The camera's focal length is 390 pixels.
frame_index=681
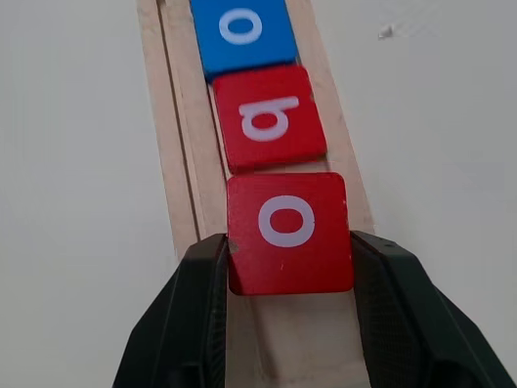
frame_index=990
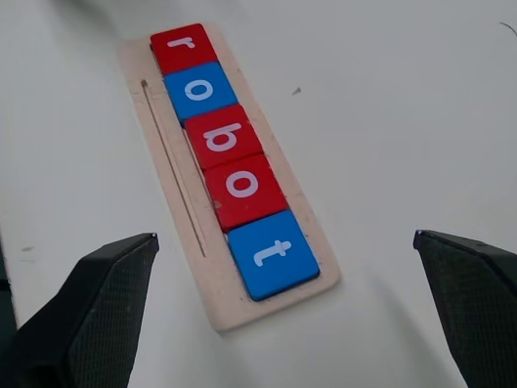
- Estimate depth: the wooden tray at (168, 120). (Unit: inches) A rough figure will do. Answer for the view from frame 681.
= 5
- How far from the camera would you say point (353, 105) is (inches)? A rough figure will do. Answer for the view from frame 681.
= 5
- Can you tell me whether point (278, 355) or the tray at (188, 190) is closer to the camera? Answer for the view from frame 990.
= point (278, 355)
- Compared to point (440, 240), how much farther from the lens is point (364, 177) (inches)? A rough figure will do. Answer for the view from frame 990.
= 4
